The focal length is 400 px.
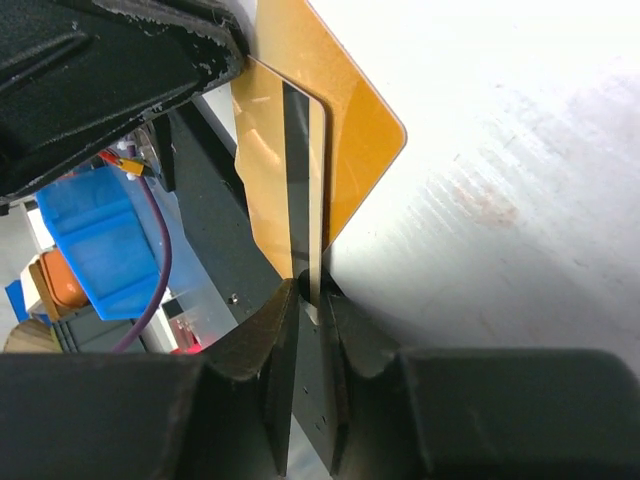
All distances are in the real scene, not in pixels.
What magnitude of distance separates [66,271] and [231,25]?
7.929ft

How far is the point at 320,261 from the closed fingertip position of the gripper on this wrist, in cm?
2.5

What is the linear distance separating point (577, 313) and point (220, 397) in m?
0.06

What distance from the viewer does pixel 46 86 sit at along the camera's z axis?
0.323ft

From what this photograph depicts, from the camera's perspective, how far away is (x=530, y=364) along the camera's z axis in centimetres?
3.3

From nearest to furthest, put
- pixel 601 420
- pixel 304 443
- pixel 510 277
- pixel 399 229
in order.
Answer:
pixel 601 420
pixel 510 277
pixel 399 229
pixel 304 443

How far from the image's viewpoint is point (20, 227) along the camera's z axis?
2577 mm

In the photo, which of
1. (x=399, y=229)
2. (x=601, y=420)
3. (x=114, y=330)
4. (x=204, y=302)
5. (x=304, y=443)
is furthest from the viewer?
(x=114, y=330)

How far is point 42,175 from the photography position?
11.0 cm

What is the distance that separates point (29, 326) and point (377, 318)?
240.5cm

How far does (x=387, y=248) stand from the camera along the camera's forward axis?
0.10 meters

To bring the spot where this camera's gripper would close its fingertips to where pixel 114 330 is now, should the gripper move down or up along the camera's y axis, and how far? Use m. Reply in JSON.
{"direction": "down", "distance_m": 0.448}

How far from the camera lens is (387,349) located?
8.1cm

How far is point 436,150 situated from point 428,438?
0.05 meters

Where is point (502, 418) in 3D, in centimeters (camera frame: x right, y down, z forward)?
(1.4, 1.4, 3.0)

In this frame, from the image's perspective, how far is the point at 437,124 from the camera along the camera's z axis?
0.226 ft

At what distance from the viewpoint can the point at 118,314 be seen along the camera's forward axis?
2.129ft

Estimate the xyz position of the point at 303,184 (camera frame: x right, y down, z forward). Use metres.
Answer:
(-0.004, -0.016, 0.116)

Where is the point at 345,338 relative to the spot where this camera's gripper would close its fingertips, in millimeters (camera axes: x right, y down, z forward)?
(9, 4, -61)

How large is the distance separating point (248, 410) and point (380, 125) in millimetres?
59

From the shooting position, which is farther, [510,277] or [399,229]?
[399,229]

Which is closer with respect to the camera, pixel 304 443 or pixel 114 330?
pixel 304 443

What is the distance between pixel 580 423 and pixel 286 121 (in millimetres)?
97

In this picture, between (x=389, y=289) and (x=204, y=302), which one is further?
(x=204, y=302)

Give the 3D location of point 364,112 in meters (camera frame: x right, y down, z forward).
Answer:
(0.010, -0.027, 0.083)

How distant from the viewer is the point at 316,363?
172mm

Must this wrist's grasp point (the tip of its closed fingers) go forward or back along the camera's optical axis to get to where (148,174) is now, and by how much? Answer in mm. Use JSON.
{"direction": "forward", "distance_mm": 167}
